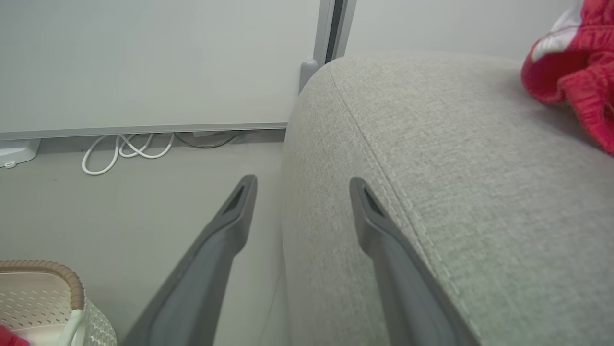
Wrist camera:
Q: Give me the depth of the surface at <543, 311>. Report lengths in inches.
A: The depth is 2.8 inches.
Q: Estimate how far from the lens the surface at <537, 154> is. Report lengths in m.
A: It's roughly 0.116 meters from the lens.
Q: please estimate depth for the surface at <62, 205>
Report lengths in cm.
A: 45.5 centimeters, roughly.
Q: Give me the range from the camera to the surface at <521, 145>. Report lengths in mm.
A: I'd say 122 millimeters.
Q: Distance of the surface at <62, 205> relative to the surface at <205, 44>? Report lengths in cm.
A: roughly 43.6 centimeters
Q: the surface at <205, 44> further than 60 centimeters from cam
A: no
